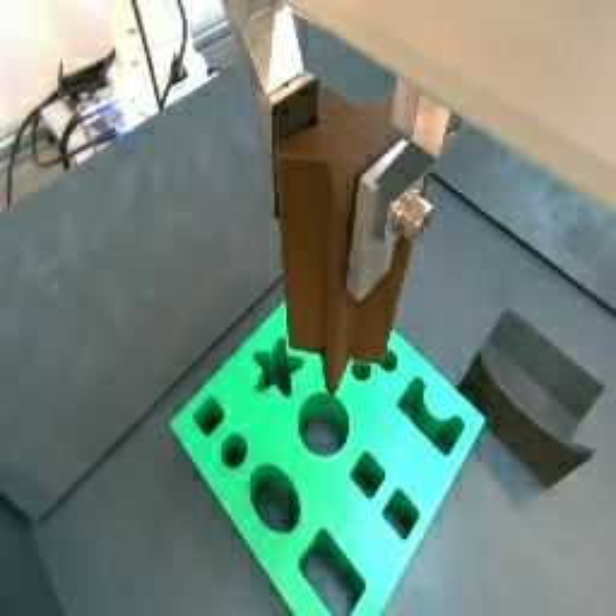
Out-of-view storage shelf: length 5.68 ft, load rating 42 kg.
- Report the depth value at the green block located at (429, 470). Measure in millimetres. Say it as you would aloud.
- Three hundred sixty-two millimetres.
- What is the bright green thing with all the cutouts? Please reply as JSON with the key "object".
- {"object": "shape-sorting board"}
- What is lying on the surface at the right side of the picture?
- A dark block with a curved cutout
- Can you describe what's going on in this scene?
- A gripper with metal fingers is holding a brown star-shaped block above a green board with holes of various shapes. A dark block with a curved side lies nearby on a grey surface. Some cables and electronics are visible in the background.
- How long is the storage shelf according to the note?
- The storage shelf is 5.68 ft long.
